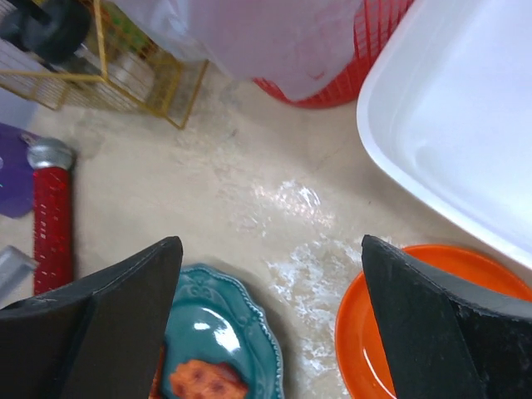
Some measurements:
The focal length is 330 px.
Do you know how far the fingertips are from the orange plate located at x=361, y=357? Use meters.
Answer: Approx. 0.171 meters
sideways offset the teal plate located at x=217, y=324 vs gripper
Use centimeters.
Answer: 5.2 centimeters to the left
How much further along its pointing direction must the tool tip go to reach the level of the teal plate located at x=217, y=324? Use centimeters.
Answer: Approx. 3.1 centimeters
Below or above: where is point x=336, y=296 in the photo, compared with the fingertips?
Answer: Below
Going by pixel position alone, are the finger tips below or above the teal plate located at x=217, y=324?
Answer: Above
